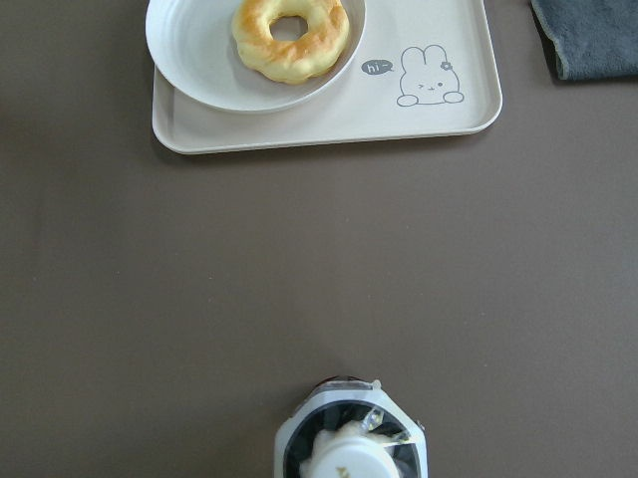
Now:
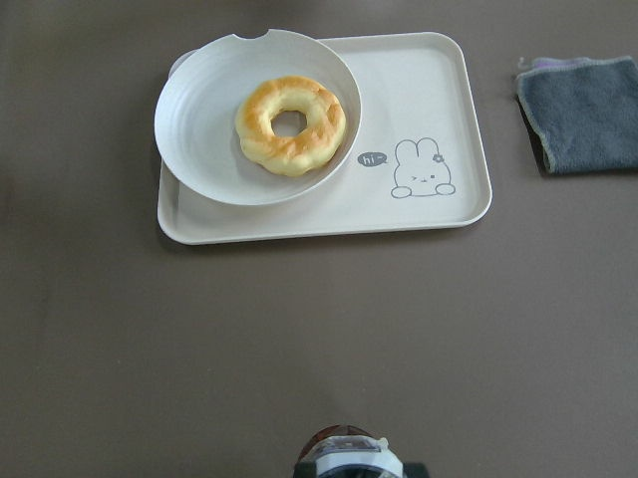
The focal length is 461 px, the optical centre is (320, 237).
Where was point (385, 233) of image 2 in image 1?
[390, 142]
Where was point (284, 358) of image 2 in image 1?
[286, 266]
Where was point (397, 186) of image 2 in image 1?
[403, 94]
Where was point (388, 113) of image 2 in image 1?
[393, 19]
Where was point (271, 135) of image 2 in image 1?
[270, 39]
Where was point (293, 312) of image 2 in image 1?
[295, 221]
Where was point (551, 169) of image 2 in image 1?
[564, 76]
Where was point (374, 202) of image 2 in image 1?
[379, 111]
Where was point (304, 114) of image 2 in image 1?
[305, 18]
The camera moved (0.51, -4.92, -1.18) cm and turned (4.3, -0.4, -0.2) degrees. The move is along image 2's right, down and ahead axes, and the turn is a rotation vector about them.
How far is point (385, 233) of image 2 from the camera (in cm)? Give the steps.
Match in image 1: (390, 142)
Lens distortion: small
With the camera's turn undone = (390, 142) rotated by (-4.3, 0.4, 0.2) degrees = (393, 178)
Parallax in y = 178 - 233 = -55 px
Pixels from centre = 178 - 237 = -59 px
Depth = (focal length × move down - pixels from centre × move ahead) / parallax = (461 × (-4.92) - (-59) × (-1.18)) / (-55) = (-2268.12 - 69.62) / (-55) = -2337.74 / (-55) = 42.5 cm
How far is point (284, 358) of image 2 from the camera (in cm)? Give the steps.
Match in image 1: (286, 266)
Lens distortion: small
With the camera's turn undone = (286, 266) rotated by (-4.3, 0.4, 0.2) degrees = (289, 301)
Parallax in y = 301 - 358 = -57 px
Pixels from centre = 301 - 237 = 64 px
Depth = (focal length × move down - pixels from centre × move ahead) / parallax = (461 × (-4.92) - 64 × (-1.18)) / (-57) = (-2268.12 - (-75.52)) / (-57) = -2192.6 / (-57) = 38.5 cm
